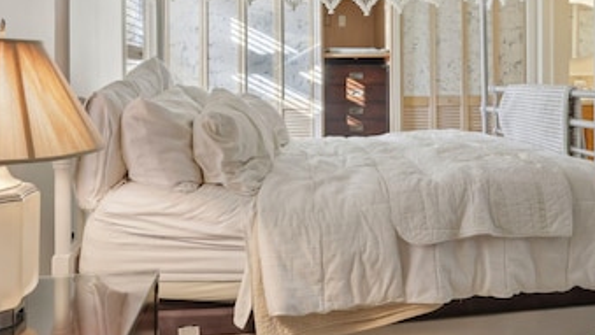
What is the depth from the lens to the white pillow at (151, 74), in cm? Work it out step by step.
Edges: (123, 80), (161, 59)
Physical size across the view ≈ 20.9 cm
Apparent size = sqrt((161 - 123)^2 + (80 - 59)^2) = 43 px
Focal length ≈ 590 px
Depth = focal length * physical size / apparent size = 590 * 20.9 / 43 = 286.8 cm
